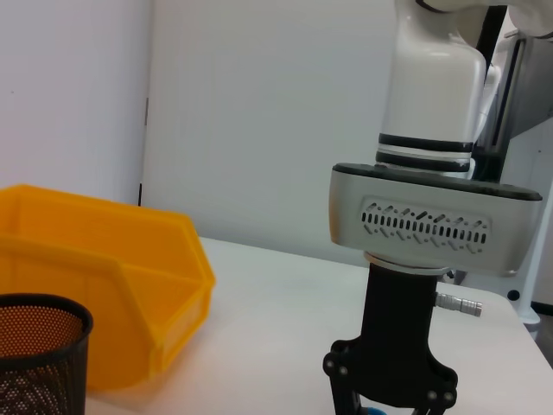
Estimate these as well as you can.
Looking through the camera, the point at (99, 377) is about forty-two centimetres away.
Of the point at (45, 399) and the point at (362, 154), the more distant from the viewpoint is the point at (362, 154).
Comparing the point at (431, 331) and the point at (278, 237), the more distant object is the point at (278, 237).
